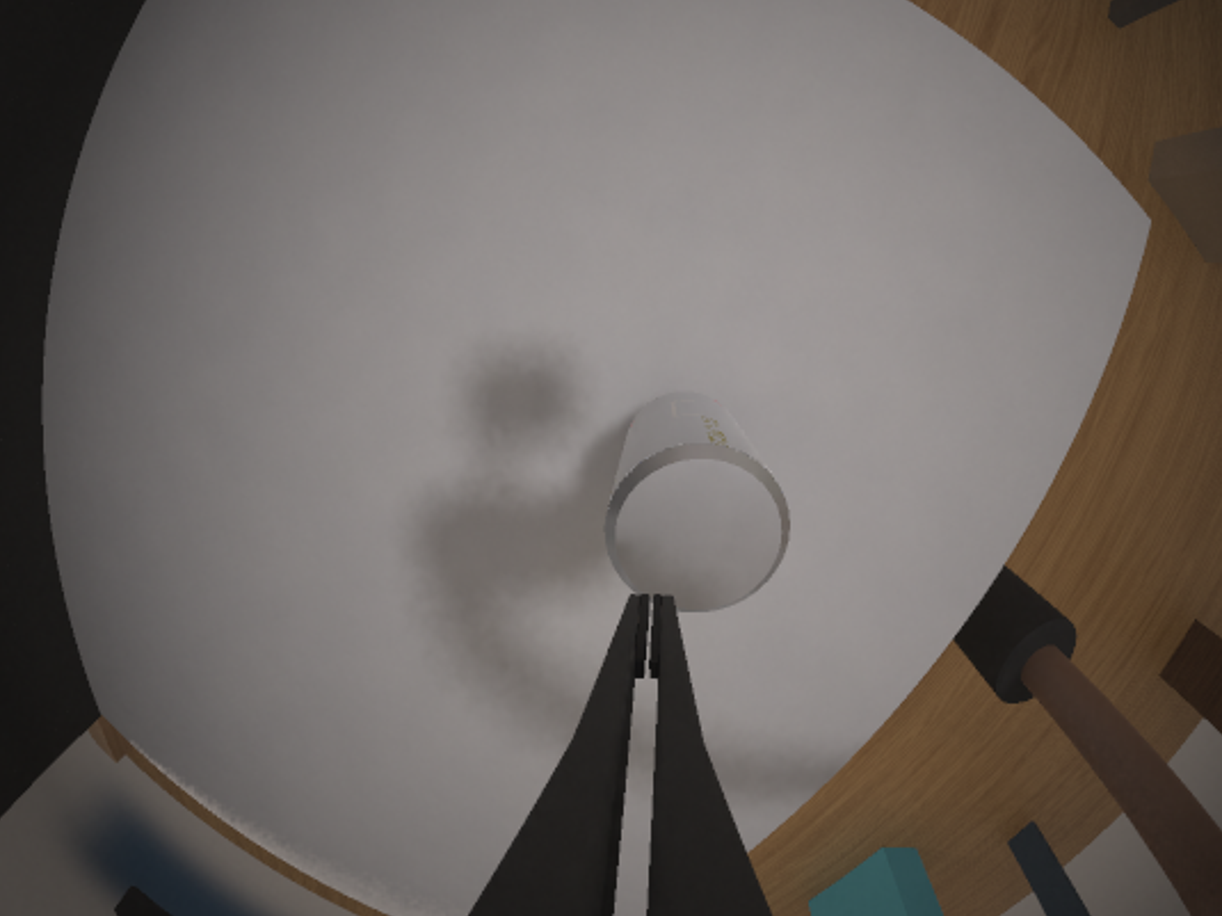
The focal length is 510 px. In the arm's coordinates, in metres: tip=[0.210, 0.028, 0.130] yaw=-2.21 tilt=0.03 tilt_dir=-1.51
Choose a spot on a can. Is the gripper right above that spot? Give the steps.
Can: at (695, 508)
Spot straight below the gripper: (654, 520)
Offset right in the picture ≈ 0.014 m
Offset up in the picture ≈ 0.004 m
Picture right, in the arm's axes = (cos(yaw), sin(yaw)) = (cos(-2.21), sin(-2.21)) = (-0.597, -0.803)
Picture up, in the arm's axes = (-sin(yaw), cos(yaw)) = (0.803, -0.597)
Move = offset right · picture right + offset up · picture up = 0.014 · (-0.597, -0.803) + 0.004 · (0.803, -0.597) = (-0.005, -0.014) m
Target = tip + move = (0.210, 0.028) + (-0.005, -0.014) = (0.205, 0.014) m
Length of the move = √((-0.005)² + (-0.014)²) = 0.015 m
Lined up (within 0.02 m)? 0.015 < 0.02, so yes
